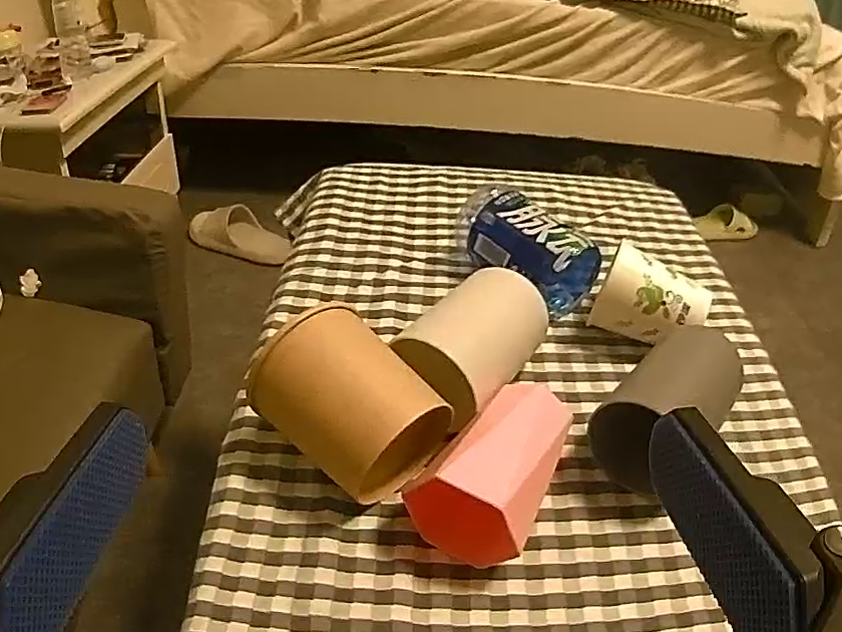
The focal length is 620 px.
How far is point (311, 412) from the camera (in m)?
0.309
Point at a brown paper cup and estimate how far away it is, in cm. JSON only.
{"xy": [332, 388], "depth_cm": 31.0}
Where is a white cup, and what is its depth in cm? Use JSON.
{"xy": [645, 298], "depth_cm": 41.2}
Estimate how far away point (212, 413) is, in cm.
98.1
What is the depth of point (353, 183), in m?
0.636
